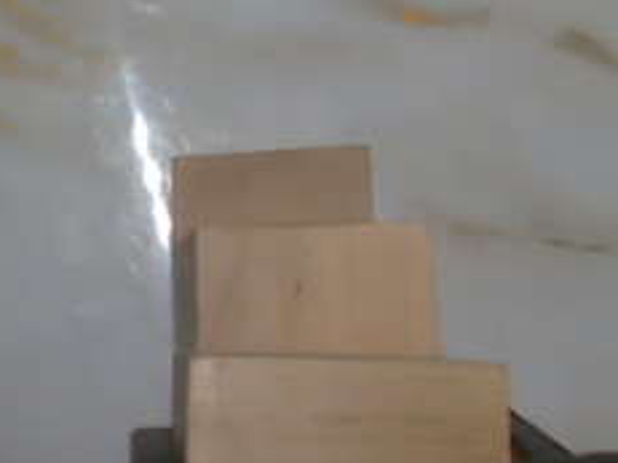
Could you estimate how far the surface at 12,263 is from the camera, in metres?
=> 0.334 metres
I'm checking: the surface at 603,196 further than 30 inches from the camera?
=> No
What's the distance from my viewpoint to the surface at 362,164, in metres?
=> 0.296 metres
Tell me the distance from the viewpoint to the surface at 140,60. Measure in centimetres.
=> 34.4 centimetres
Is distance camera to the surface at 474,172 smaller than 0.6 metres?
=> Yes
